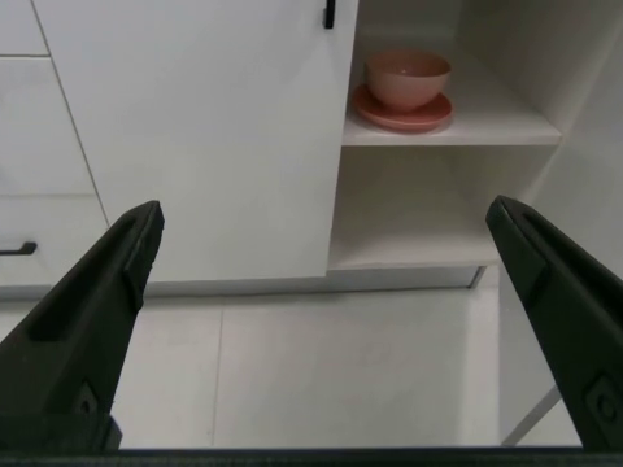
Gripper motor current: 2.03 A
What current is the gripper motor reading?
2.03 A
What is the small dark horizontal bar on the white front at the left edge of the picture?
A drawer handle
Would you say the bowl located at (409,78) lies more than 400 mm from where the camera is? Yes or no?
yes
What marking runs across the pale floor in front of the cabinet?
A thin straight seam line runs across the floor toward the cabinet.
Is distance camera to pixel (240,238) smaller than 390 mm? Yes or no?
no
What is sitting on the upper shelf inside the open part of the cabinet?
A pink bowl on a plate
